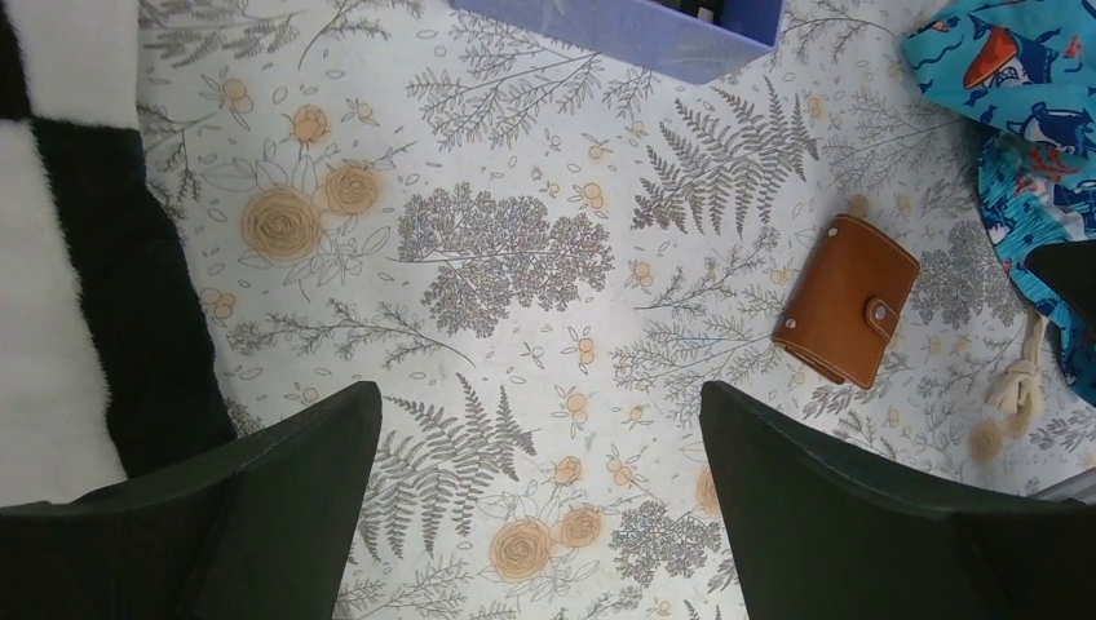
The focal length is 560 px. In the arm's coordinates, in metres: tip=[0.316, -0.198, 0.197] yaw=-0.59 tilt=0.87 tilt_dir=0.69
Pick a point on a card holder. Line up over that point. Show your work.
Card holder: pixel (857, 278)
Where the gripper would land: (446, 334)
Error right in the picture: about 0.281 m
Error up in the picture: about 0.033 m
Picture right, in the arm's axes = (cos(yaw), sin(yaw)) = (cos(-0.59), sin(-0.59)) = (0.831, -0.556)
Picture up, in the arm's axes = (-sin(yaw), cos(yaw)) = (0.556, 0.831)
Move = error right * picture right + error up * picture up = 0.281 * (0.831, -0.556) + 0.033 * (0.556, 0.831) = (0.252, -0.129) m
Target = tip + move = (0.316, -0.198) + (0.252, -0.129) = (0.568, -0.327) m
Distance to move = sqrt(0.252^2 + (-0.129)^2) = 0.283 m
Lined up to begin with (within 0.02 m)? 0.283 >= 0.02, so no
